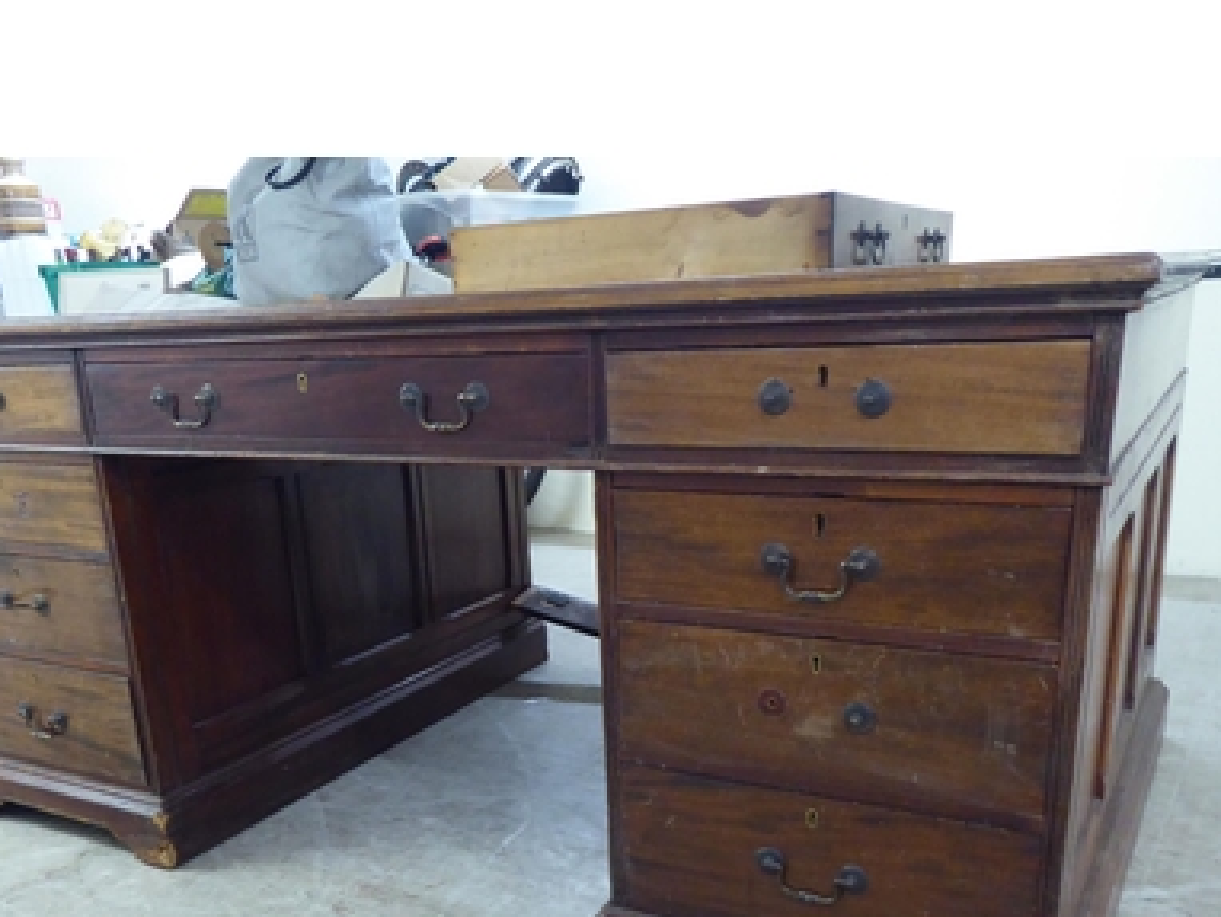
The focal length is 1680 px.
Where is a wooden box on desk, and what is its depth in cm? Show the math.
Pixel: (695, 244)
Edge pixels: (452, 257), (950, 225)
Apparent span = √((950 - 452)² + (257 - 225)²) = 499 px
Real span ≈ 57.9 cm
Distance from the camera = focal length · real span / apparent span = 1680 · 57.9 / 499 = 194.9 cm
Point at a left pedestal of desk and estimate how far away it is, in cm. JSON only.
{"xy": [193, 608], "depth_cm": 260.2}
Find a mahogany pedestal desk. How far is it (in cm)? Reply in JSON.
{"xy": [743, 602], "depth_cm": 192.7}
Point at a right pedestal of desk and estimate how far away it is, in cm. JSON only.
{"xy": [890, 669], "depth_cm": 186.1}
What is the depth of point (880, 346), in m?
1.753
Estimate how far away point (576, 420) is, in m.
1.952
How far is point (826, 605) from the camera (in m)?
1.877
